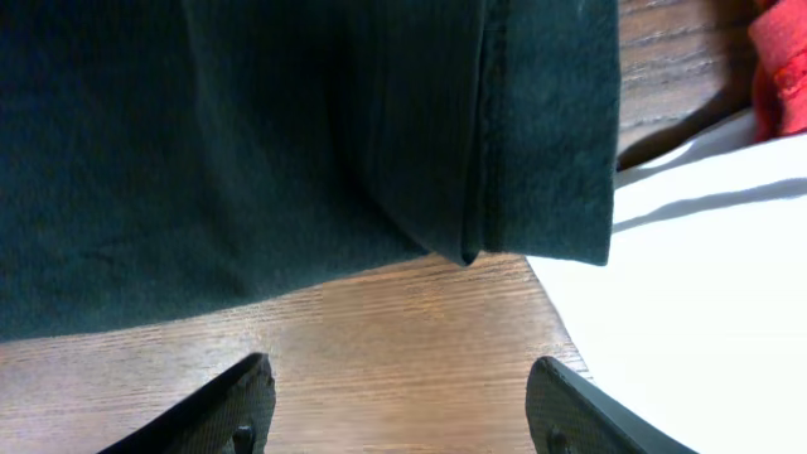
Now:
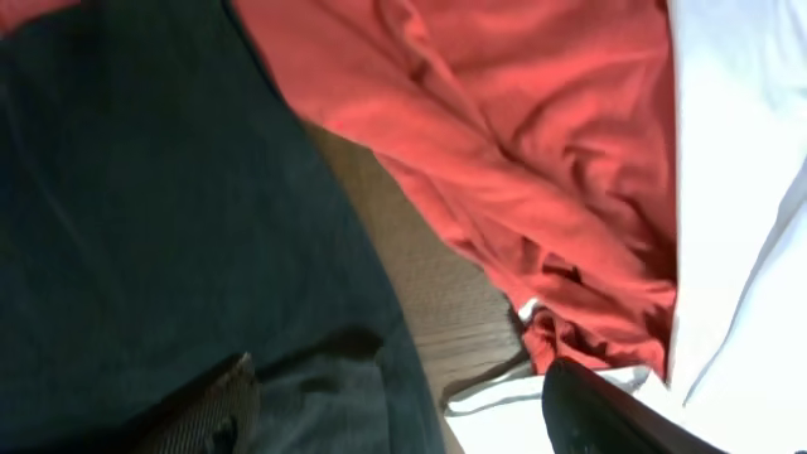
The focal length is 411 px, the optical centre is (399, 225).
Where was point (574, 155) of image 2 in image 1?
out of view
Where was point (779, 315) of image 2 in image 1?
out of view
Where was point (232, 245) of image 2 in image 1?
out of view
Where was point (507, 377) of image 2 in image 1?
[683, 155]
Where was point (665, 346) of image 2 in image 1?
out of view
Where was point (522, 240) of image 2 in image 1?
out of view
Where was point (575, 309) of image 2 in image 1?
out of view
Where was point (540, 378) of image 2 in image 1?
[788, 144]
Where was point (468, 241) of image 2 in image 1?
out of view
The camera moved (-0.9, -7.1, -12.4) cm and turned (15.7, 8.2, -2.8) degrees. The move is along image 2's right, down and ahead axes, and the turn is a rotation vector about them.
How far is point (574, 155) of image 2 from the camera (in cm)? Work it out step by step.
Same point in image 1: out of view, so can't triangulate
Depth by eye ≈ 20.5 cm
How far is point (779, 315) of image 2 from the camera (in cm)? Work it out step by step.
Same point in image 1: out of view, so can't triangulate
Depth by eye ≈ 19.8 cm
